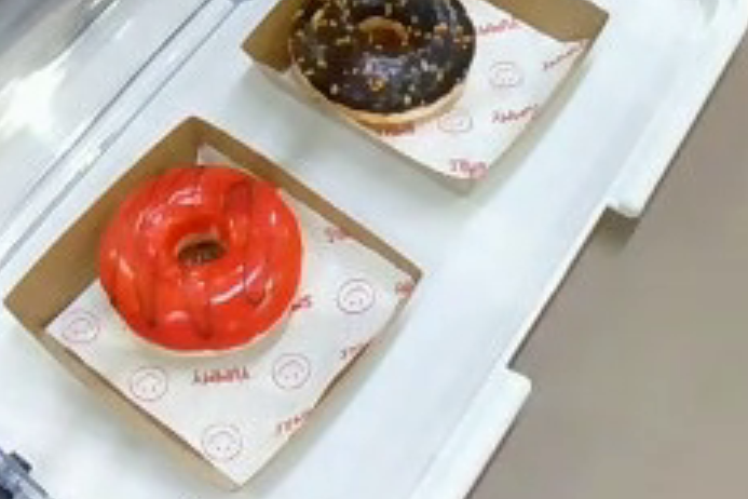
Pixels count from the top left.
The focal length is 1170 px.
Input: What width must the gripper clear to close on the red donut near [202, 244]? Tell me briefly.
Output: 9.0cm, roughly.
Input: please estimate depth for the box near [548, 27]
Answer in a sentence.
Output: It's about 61.9cm away.
Input: How far does the camera sit from the red donut near [202, 244]? Answer in a sentence.
Output: The camera is 51.8cm from the red donut near [202, 244].
